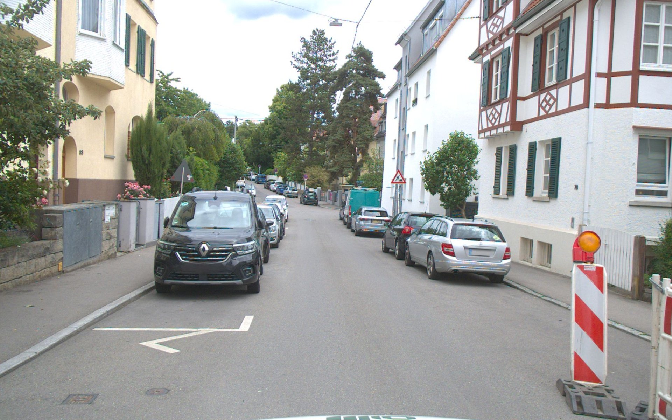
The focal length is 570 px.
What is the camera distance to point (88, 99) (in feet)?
54.9

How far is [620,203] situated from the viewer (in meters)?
13.8

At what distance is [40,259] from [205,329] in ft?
14.5

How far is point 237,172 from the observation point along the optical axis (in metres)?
40.8

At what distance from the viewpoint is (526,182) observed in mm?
17590

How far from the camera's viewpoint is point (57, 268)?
1041 centimetres

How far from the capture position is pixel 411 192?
115 feet

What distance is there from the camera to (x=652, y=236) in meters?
13.7

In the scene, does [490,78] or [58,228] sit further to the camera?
[490,78]

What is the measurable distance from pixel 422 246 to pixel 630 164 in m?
5.34

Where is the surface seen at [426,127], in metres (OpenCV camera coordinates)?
(4.72, -4.20, 31.51)

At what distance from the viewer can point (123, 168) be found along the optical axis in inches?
801

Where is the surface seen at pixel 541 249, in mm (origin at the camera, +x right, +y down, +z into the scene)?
(5726, 1164, 16173)

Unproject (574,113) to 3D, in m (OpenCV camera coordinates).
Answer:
(6.04, -2.30, 14.62)

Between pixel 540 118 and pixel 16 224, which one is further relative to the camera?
pixel 540 118

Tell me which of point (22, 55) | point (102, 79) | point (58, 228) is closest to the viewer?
point (22, 55)

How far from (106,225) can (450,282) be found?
7939 millimetres

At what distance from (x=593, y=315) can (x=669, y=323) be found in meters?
0.97

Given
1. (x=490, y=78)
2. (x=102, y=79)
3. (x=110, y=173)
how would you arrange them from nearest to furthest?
(x=102, y=79) → (x=110, y=173) → (x=490, y=78)

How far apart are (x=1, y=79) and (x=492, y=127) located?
53.7 ft

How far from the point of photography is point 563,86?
49.3 feet

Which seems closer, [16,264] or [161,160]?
[16,264]

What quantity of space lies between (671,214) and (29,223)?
14.1 meters
